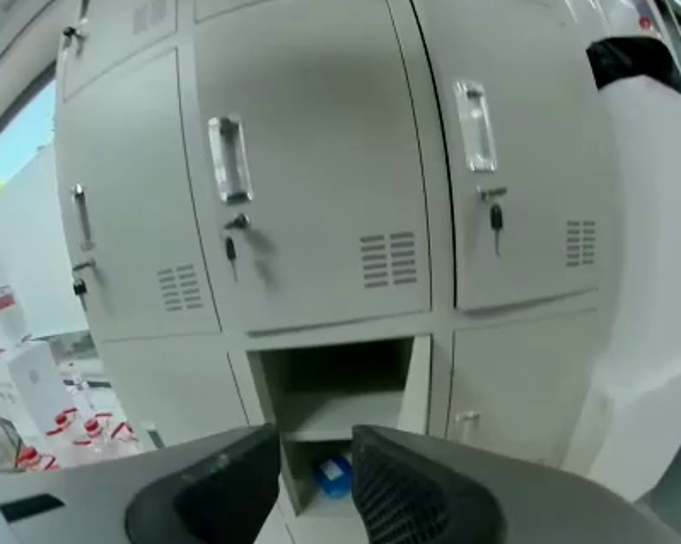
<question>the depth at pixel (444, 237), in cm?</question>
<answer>32.4</answer>
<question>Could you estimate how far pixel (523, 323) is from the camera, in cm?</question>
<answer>34.5</answer>
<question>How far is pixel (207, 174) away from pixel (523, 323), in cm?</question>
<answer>49.4</answer>
